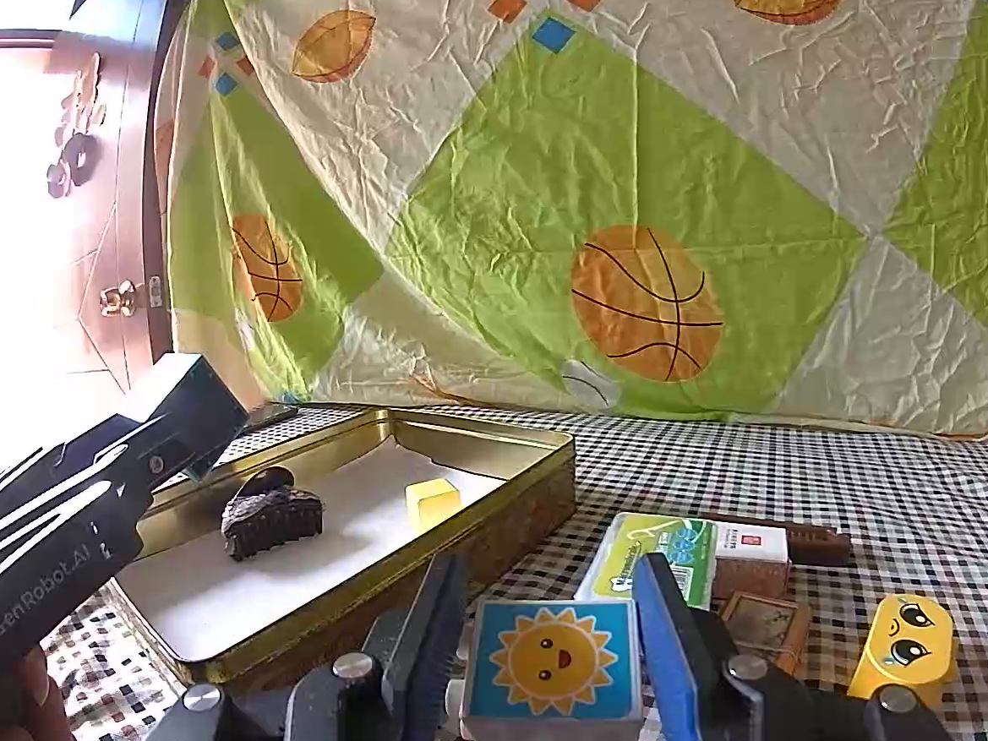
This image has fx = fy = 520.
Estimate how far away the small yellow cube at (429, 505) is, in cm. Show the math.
Actual size: about 3.4 cm
Opposite edges: (406, 510), (460, 499)
Size in pixels = sqrt((460 - 406)^2 + (510 - 499)^2) = 55 px
Distance = focal length * actual size / size in pixels = 520 * 3.4 / 55 = 32.1 cm
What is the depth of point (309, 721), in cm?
6.1
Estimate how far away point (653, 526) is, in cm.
23.6
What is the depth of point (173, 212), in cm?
61.5
